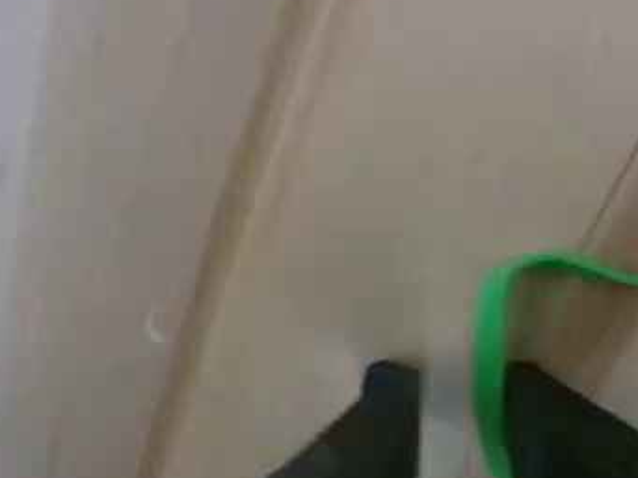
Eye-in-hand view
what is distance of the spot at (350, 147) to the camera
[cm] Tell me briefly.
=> Close to 9.2 cm.
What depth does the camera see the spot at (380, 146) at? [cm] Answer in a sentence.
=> The spot at (380, 146) sits about 9.1 cm away.
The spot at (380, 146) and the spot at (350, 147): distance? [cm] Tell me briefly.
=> Roughly 0.4 cm.
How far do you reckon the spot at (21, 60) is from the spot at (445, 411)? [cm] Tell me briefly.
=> approx 8.7 cm
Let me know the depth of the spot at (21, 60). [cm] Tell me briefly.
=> 9.6 cm from the camera.
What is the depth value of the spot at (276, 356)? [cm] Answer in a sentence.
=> The depth is 10.6 cm.
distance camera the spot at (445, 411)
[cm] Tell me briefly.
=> About 10.5 cm.
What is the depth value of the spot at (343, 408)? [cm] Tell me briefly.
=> Maybe 10.7 cm.
